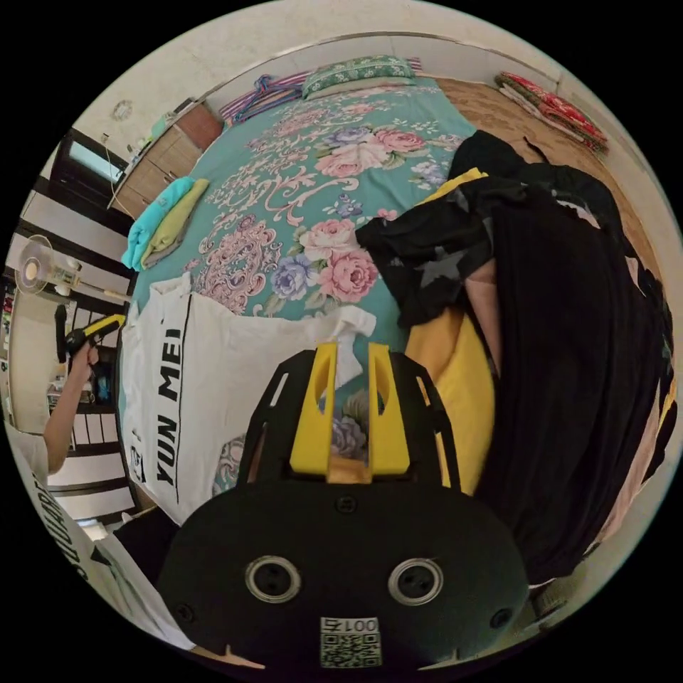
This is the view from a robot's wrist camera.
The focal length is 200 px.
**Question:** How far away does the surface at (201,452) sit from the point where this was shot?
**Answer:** Approximately 12.6 in

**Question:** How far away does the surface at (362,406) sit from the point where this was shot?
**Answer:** Approximately 10.5 in

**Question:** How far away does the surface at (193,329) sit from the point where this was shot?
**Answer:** Approximately 14.6 in

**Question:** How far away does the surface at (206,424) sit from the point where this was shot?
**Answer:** Approximately 12.8 in

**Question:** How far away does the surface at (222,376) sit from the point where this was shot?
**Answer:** Approximately 13.1 in

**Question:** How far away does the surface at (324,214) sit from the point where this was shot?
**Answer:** Approximately 13.1 in

